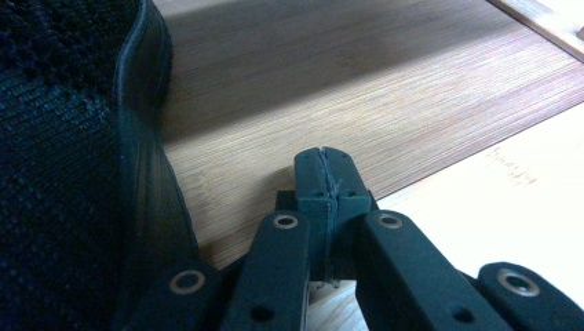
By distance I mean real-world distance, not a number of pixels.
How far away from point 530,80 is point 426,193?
3.62 inches

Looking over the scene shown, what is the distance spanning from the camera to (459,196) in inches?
4.59

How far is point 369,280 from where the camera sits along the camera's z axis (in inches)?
2.72

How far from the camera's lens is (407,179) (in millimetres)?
120

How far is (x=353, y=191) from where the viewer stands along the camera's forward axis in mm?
78

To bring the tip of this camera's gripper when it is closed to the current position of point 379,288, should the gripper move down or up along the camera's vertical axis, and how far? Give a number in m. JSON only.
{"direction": "down", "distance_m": 0.019}

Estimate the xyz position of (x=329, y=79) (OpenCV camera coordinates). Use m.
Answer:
(0.019, -0.043, 0.149)

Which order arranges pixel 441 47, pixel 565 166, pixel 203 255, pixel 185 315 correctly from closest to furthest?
1. pixel 185 315
2. pixel 203 255
3. pixel 565 166
4. pixel 441 47

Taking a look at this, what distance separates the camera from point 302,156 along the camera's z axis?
3.69 inches

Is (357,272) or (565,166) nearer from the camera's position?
(357,272)

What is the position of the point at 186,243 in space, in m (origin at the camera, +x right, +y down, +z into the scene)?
(-0.031, 0.023, 0.088)

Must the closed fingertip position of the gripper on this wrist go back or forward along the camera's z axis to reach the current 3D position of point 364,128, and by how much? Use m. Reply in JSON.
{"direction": "forward", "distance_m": 0.020}

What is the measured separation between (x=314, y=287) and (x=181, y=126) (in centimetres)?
9.0

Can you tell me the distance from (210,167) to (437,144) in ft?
0.32

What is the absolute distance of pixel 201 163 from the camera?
123mm

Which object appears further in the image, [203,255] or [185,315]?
[203,255]

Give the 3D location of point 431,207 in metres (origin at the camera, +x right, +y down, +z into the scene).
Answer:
(0.053, 0.016, 0.114)

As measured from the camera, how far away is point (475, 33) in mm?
169

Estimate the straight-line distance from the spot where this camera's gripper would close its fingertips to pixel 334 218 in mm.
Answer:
37

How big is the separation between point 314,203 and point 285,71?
0.10 m

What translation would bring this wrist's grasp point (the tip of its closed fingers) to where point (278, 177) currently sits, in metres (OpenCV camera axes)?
(-0.015, -0.003, 0.007)

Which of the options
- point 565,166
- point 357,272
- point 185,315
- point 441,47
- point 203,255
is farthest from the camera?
point 441,47

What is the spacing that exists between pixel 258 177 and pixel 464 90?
0.11 meters

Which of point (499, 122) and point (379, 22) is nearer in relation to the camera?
point (499, 122)

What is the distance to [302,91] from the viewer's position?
0.14m

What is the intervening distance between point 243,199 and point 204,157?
0.085 ft

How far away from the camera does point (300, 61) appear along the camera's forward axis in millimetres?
156
